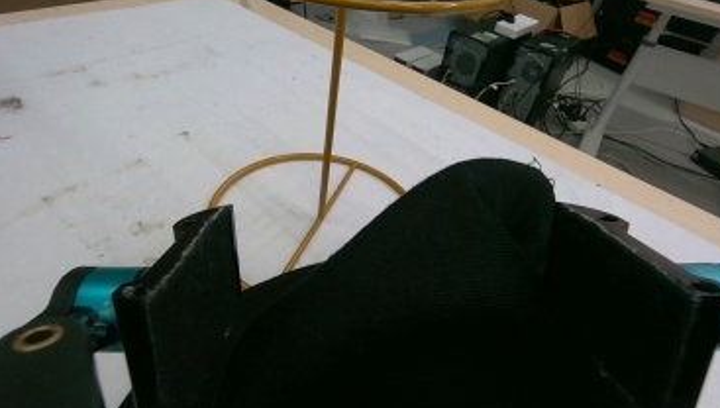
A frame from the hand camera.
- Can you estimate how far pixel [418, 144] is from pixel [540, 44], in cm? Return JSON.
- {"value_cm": 148.7}
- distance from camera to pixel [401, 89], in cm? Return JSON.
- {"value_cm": 49.6}
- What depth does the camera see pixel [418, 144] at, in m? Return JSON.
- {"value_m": 0.414}
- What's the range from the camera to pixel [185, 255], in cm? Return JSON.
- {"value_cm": 7.6}
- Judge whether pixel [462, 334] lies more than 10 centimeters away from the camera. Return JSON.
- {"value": false}
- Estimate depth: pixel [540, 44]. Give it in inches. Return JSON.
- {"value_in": 64.8}
